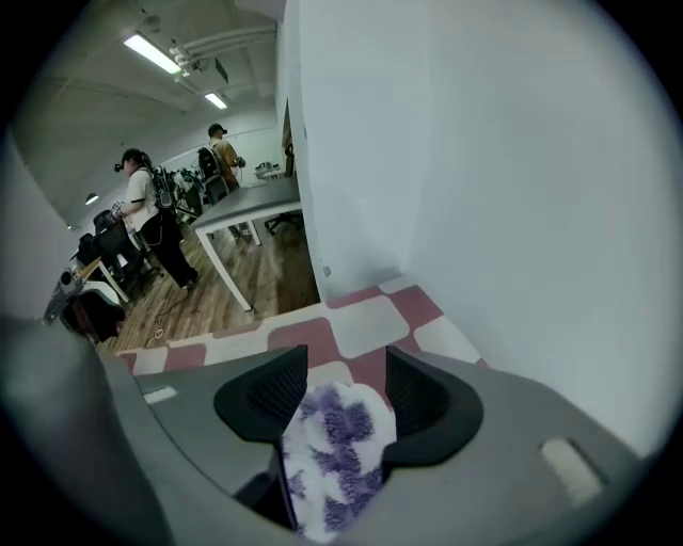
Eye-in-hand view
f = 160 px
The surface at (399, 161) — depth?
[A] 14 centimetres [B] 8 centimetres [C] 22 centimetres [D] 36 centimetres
C
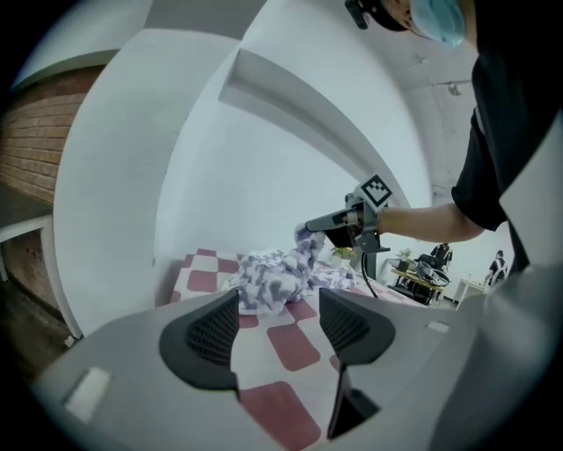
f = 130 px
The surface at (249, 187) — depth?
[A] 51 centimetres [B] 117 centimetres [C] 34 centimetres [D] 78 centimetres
A
